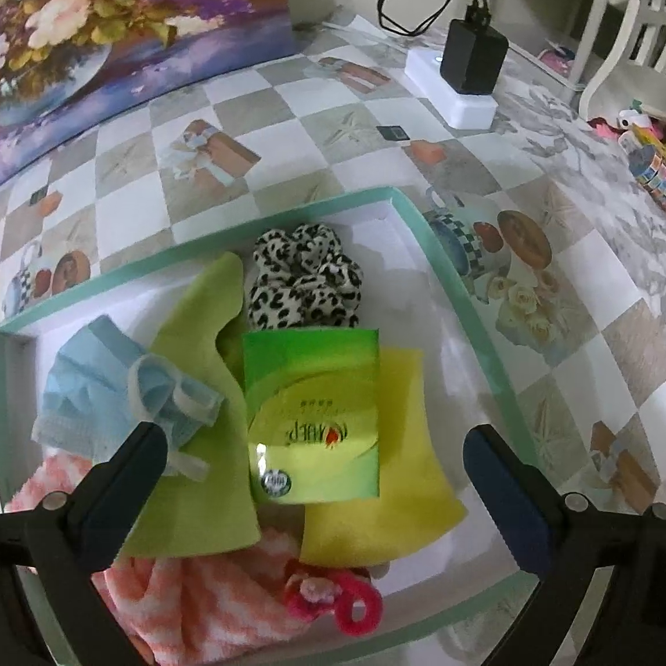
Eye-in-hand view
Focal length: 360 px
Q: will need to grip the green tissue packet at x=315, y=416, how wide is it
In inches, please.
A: Approx. 1.8 in
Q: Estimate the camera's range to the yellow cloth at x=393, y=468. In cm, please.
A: Approx. 14.0 cm
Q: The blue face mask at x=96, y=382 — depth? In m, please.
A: Approx. 0.134 m
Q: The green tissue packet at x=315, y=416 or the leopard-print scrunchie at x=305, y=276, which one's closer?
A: The green tissue packet
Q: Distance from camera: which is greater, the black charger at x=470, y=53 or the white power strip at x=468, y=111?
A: The white power strip
